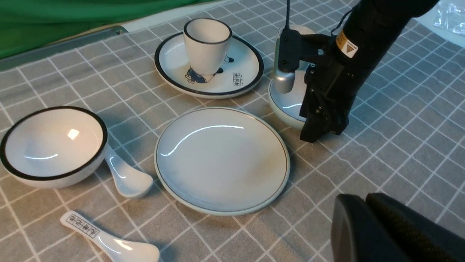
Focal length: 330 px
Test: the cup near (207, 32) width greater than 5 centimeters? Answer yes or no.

Yes

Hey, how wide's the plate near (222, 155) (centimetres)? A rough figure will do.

Around 18 centimeters

